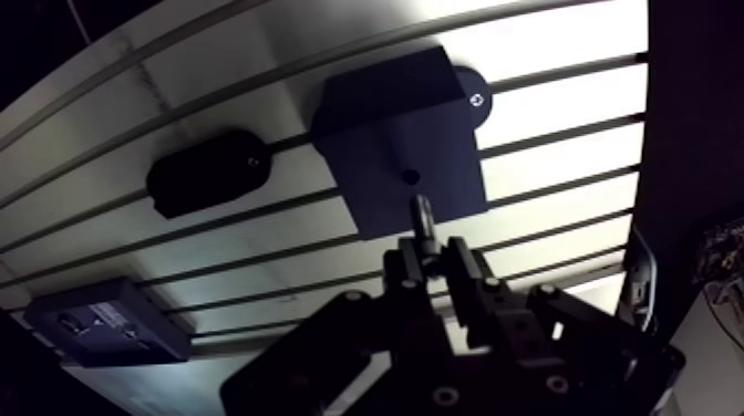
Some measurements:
How far back from the lens is the bolt?
Answer:
It's about 19.1cm away.
How wide is the low black holder where the fingers would close on it?
Answer:
Around 4.6cm, I'd say.
Next: the dark block or the low black holder, which is closer to the camera?
Answer:
The dark block.
